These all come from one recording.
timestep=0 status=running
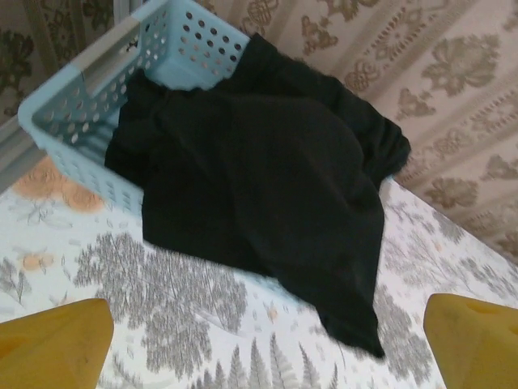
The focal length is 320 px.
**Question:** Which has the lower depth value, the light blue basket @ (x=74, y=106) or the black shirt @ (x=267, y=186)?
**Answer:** black shirt

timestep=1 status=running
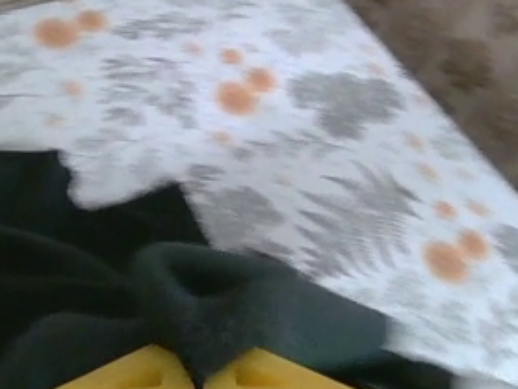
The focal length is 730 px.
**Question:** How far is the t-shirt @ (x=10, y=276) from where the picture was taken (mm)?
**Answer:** 384

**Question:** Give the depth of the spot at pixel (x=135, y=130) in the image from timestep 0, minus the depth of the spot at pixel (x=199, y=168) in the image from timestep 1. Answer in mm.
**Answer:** -346

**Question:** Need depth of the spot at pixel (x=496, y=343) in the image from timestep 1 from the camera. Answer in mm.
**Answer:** 641

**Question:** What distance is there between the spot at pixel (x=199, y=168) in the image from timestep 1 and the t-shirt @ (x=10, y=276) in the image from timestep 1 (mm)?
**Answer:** 267

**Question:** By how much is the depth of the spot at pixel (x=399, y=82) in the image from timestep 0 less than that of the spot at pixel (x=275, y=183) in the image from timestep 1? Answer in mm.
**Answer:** 289

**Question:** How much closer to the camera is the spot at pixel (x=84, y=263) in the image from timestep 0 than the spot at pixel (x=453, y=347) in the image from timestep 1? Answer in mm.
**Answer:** 354

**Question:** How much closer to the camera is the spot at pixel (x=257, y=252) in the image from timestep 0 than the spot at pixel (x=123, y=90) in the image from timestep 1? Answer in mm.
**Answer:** 423

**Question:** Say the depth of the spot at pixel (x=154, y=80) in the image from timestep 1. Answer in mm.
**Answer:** 664

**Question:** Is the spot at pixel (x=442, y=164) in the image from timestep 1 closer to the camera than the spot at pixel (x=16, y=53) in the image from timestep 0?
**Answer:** No

